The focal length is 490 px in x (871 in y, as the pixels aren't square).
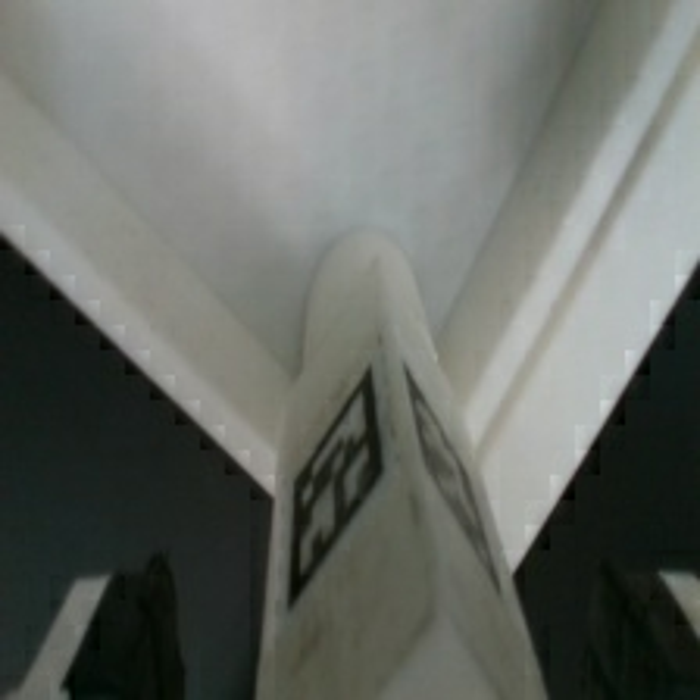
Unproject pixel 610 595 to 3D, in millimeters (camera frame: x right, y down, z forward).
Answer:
(40, 22, 78)

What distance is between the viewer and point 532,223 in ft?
0.387

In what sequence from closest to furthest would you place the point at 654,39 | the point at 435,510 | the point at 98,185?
the point at 435,510 < the point at 654,39 < the point at 98,185

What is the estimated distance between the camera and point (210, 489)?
152 millimetres

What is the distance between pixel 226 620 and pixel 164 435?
0.043 m

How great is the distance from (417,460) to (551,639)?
0.131m

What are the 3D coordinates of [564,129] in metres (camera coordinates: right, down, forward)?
(0.050, -0.029, 0.119)

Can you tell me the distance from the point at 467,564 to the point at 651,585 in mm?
31

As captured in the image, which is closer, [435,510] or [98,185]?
[435,510]

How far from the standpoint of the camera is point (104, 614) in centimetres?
7.3

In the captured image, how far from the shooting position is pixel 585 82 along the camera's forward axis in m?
0.118

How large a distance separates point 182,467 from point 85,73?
2.62 inches

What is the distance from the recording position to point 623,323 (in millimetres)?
114

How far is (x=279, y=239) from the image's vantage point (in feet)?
0.432

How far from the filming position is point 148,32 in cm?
11.8

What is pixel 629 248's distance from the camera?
110 mm

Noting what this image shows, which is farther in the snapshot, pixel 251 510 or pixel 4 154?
pixel 251 510

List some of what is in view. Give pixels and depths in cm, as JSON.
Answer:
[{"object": "tagged white leg", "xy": [382, 470], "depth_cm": 7.2}, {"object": "square tabletop", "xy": [220, 189], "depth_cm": 12.8}]
